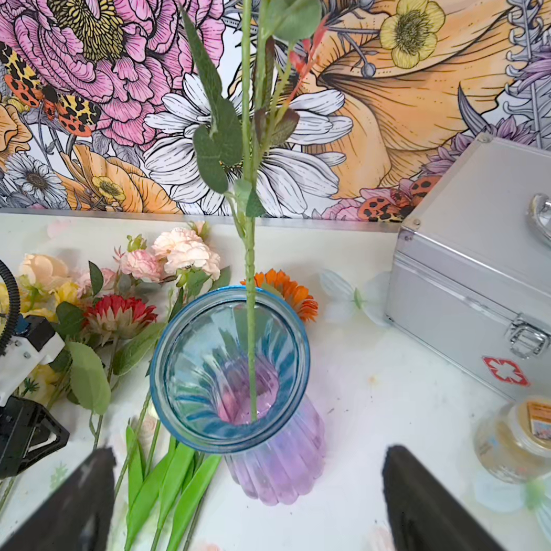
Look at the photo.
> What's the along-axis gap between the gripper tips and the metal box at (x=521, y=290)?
0.175 m in the pointing direction.
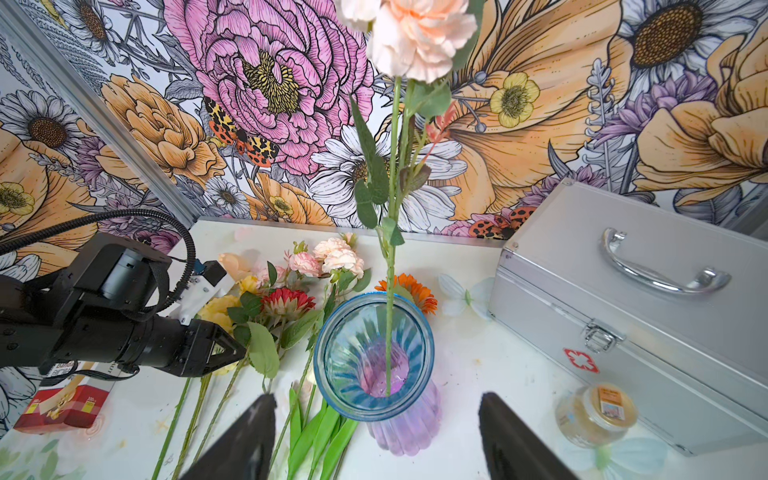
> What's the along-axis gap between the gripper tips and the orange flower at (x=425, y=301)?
0.290 m in the pointing direction.
